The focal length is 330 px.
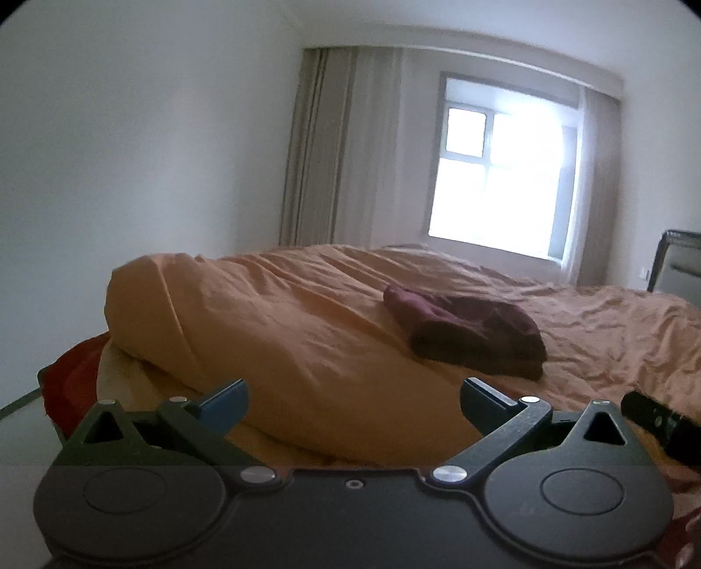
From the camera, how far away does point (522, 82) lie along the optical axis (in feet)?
7.789

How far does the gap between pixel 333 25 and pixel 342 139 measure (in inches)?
49.24

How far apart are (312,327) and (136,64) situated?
1725mm

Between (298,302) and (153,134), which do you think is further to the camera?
(153,134)

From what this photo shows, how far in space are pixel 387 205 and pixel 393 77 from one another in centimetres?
129.8

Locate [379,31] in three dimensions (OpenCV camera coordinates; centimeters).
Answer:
(22.0, -258.2, 229.9)

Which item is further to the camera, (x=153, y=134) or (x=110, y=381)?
(x=153, y=134)

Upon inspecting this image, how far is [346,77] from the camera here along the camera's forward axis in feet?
8.642

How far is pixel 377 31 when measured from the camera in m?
2.299

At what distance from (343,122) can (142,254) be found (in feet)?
7.140

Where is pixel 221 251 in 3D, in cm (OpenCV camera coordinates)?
(-98.9, -38.6, 225.3)

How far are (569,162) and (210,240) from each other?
3.575m

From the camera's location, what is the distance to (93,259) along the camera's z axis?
120.3 centimetres

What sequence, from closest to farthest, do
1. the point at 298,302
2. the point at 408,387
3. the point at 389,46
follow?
the point at 408,387 < the point at 298,302 < the point at 389,46

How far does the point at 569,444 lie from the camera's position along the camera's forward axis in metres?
0.064

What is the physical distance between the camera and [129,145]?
4.033 ft

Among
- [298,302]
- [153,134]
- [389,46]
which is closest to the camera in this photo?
[298,302]

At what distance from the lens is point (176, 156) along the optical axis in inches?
62.39

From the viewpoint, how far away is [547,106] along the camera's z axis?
8.192ft

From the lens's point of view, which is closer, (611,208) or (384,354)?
(384,354)

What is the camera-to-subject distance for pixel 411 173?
2.865 m

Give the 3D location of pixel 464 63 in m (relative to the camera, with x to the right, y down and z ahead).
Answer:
(1.058, -2.363, 2.447)

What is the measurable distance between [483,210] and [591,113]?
1.661 m
